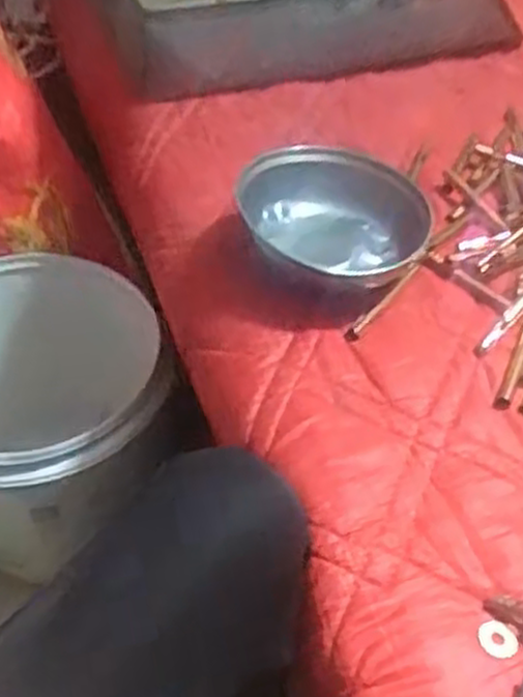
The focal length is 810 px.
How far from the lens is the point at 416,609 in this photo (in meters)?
0.428

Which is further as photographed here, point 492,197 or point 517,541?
point 492,197

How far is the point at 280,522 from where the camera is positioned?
1.513ft

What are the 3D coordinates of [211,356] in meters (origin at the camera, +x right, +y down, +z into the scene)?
(-0.033, 0.008, 0.593)

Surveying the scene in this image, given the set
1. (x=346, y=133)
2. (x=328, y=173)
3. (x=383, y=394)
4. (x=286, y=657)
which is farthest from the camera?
(x=346, y=133)

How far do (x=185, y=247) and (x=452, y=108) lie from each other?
0.300 meters

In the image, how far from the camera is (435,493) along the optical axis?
19.14 inches

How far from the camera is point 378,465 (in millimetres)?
499

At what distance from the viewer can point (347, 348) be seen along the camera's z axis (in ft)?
1.855

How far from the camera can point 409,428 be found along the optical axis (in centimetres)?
52.1

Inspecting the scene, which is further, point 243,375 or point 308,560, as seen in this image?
point 243,375

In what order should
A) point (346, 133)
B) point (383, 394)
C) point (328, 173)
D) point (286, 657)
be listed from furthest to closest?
point (346, 133) > point (328, 173) > point (383, 394) > point (286, 657)

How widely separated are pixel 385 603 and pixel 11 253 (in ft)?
2.119

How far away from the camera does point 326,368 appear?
552mm

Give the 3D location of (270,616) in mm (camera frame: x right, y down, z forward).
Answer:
(6, 156, 460)

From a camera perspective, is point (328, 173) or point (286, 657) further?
point (328, 173)

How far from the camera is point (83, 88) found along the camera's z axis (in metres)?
1.218

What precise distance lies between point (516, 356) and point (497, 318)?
0.038 metres

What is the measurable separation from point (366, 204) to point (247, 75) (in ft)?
0.875

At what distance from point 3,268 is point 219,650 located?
1.939 ft

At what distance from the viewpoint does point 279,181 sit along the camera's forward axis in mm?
649

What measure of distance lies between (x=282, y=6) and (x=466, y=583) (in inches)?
22.18

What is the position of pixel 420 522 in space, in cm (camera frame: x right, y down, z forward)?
(9.6, 10.5, 47.2)
